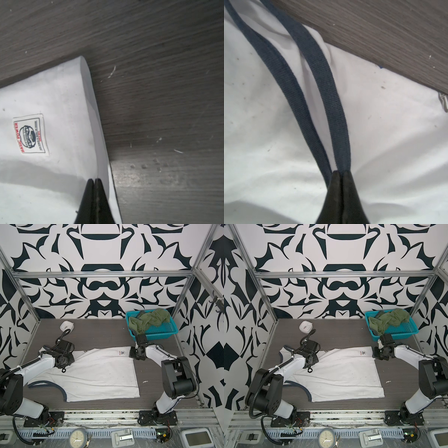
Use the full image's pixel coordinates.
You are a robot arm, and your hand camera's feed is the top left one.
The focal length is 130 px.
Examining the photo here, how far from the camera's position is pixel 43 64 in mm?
126

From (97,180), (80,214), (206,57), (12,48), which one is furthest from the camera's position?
(12,48)

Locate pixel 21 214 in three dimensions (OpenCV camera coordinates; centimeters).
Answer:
(-10.7, 11.4, 13.5)

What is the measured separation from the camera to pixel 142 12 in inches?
4.32

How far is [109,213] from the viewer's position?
0.062 metres

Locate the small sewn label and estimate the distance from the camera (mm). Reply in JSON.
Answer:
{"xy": [29, 134], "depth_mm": 117}

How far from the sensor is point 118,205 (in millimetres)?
137

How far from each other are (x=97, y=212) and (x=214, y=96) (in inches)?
4.56

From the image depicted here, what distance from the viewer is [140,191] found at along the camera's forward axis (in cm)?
13.1

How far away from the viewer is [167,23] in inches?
4.27

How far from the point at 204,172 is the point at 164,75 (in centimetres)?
8.6

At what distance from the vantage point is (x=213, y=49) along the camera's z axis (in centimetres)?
10.7

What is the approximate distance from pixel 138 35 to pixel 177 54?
0.036 m

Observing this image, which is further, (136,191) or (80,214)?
(136,191)

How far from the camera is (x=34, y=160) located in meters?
0.123

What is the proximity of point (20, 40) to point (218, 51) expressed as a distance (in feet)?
0.612

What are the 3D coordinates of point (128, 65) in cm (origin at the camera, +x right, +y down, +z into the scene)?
(1.4, -4.0, 11.7)

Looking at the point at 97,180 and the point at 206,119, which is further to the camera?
the point at 206,119
